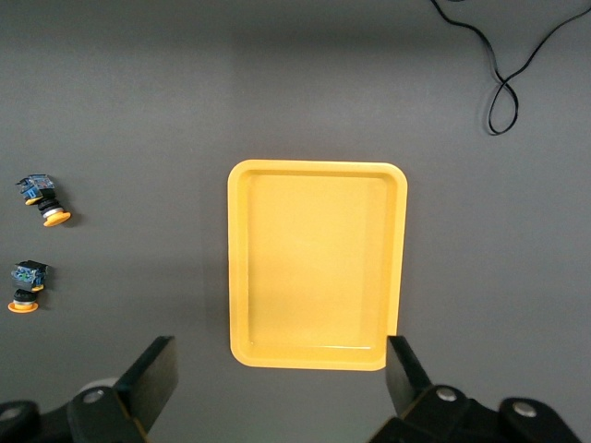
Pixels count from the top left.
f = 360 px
**Question:** what depth is the surface at column 199, row 59 at
Give it in inches. Return JSON.
**Answer:** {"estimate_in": 20.8}

**Question:** distance from the surface at column 199, row 59 to the surface at column 302, row 141? Give it in inches. Return JSON.
**Answer:** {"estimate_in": 7.7}

**Question:** In terms of distance from the camera, does the surface at column 42, row 317 exceed the surface at column 207, row 29? Return JSON.
**Answer:** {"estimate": true}

**Question:** Depth to the surface at column 162, row 177, please. Give it in inches. Return JSON.
**Answer:** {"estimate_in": 22.1}

**Question:** Does the gap between the lens and the surface at column 247, row 281 exceed 50 inches? Return JSON.
**Answer:** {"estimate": false}

**Question:** In the actual world, the surface at column 247, row 281 is how far from the surface at column 207, row 29? Give it in inches. Return JSON.
**Answer:** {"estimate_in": 15.3}

**Question:** What's the depth to the surface at column 302, row 141? Give it in inches. Return JSON.
**Answer:** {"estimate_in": 21.3}

**Question:** Estimate the true distance between the surface at column 162, row 177 and the surface at column 42, row 317. Give it in inches. Return JSON.
**Answer:** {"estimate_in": 13.1}

